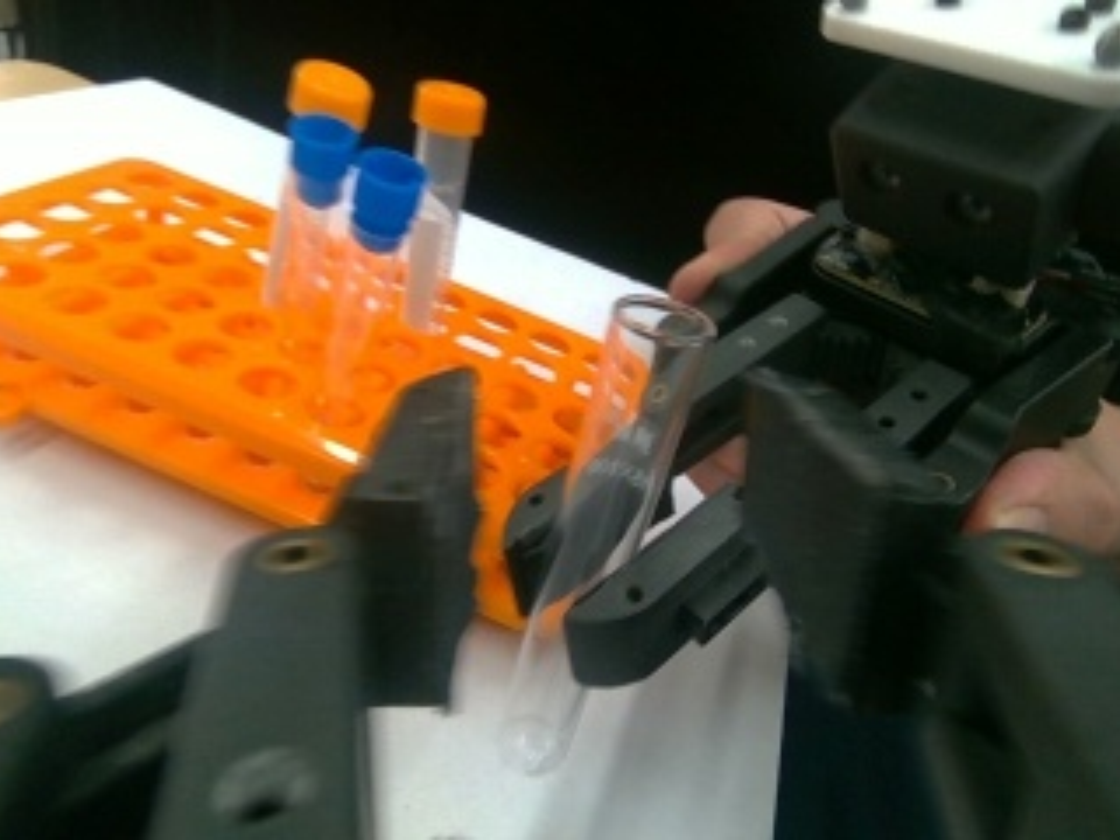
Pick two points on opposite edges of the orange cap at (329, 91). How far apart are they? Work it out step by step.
Real span ≈ 2.1 cm
Endpoints: (292, 83), (367, 100)
Apparent span = √((367 - 292)² + (100 - 83)²) = 77 px
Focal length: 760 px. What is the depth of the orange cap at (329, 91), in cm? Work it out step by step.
Distance = focal length · real span / apparent span = 760 · 2.1 / 77 = 20.7 cm
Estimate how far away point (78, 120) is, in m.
0.448
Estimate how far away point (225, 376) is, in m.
0.226
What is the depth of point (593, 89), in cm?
101.7
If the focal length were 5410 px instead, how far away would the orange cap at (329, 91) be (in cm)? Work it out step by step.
Distance = focal length · real span / apparent span = 5410 · 2.1 / 77 = 147.5 cm
